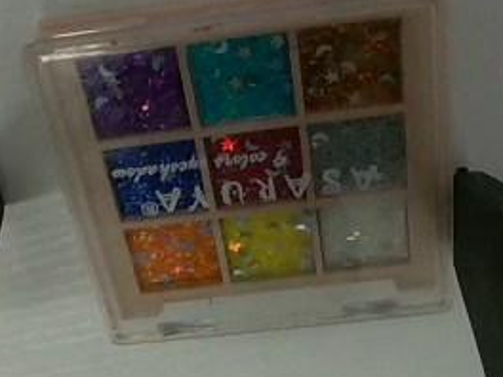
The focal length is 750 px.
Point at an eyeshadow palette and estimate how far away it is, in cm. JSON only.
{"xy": [252, 145], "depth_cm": 13.4}
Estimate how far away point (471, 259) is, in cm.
13.3
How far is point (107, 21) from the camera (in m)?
0.128
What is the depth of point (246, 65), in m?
0.126
